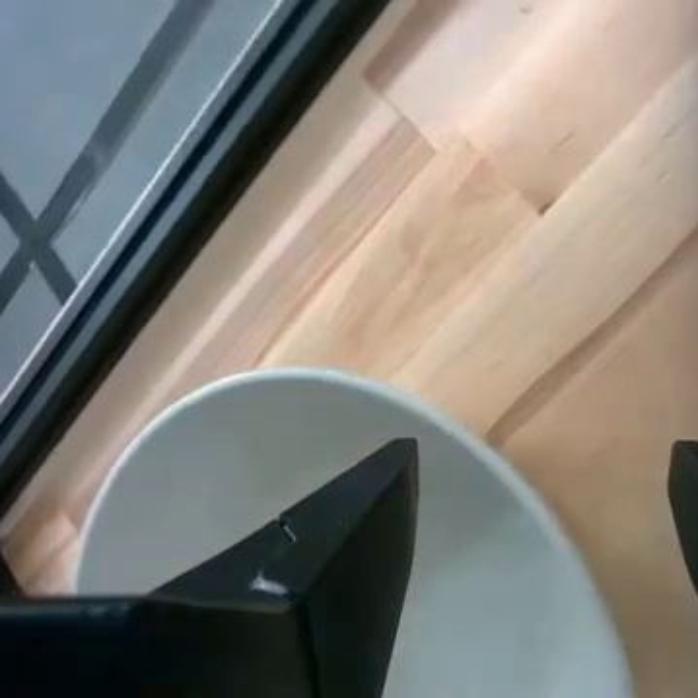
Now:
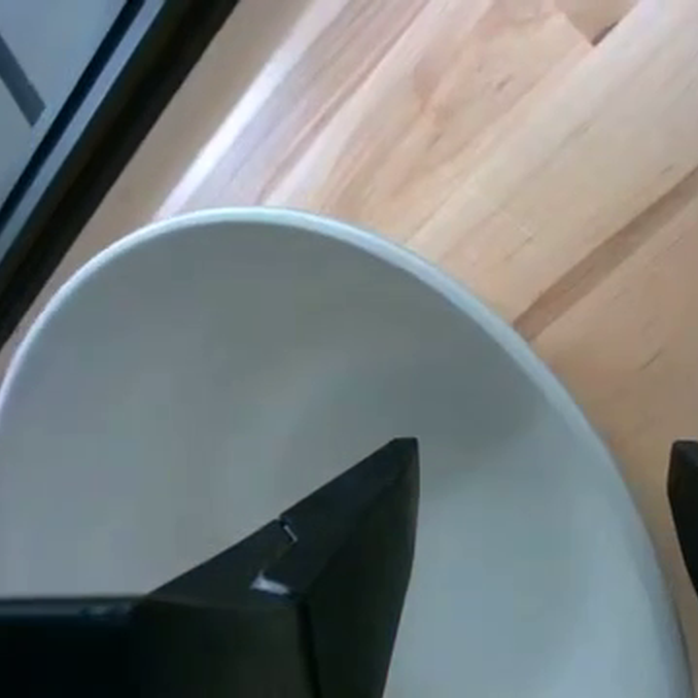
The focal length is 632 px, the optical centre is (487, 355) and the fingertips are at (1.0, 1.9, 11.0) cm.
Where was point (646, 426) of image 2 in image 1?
[598, 507]
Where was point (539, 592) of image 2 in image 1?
[523, 648]
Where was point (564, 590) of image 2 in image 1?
[543, 645]
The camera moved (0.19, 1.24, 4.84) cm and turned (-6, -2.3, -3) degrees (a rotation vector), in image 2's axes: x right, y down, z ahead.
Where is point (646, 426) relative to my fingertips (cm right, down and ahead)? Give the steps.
Same point in image 1: (598, 507)
Lens distortion: small
Without the rotation = (598, 507) rotated by (6, 2.3, 3) degrees = (616, 446)
Shift in x = 616 − 646 = -30 px
Pixels from centre = 616 − 487 = 129 px
Depth = (focal length × move right − pixels from centre × move ahead) ÷ shift = (632 × 0.19 − 129 × 4.84) ÷ (-30) = (120.08 − 624.36) ÷ (-30) = -504.28 ÷ (-30) = 16.8 cm
Right of the camera = (x − centre x) × depth ÷ focal length = (646 − 487) × 16.8 ÷ 632 = 4.2 cm
Down from the camera = (y − centre y) × depth ÷ focal length = (426 − 355) × 16.8 ÷ 632 = 1.9 cm
From the fingertips = (right, down, depth) − fingertips = (4.2, 1.9, 16.8) − (1.0, 1.9, 11.0) = (3.2, 0.0, 5.8) cm
Between the fingers? no
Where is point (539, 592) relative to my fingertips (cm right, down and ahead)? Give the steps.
Same point in image 1: (523, 648)
Lens distortion: small, but there's too little parallax to triangulate reliably
Depth by eye ≈ 16.8 cm
Right of the camera = (x − centre x) × depth ÷ focal length = (539 − 487) × 16.8 ÷ 632 = 1.4 cm
Down from the camera = (y − centre y) × depth ÷ focal length = (592 − 355) × 16.8 ÷ 632 = 6.3 cm
From the fingertips = (right, down, depth) − fingertips = (1.4, 6.3, 16.8) − (1.0, 1.9, 11.0) = (0.4, 4.4, 5.8) cm
Between the fingers? no
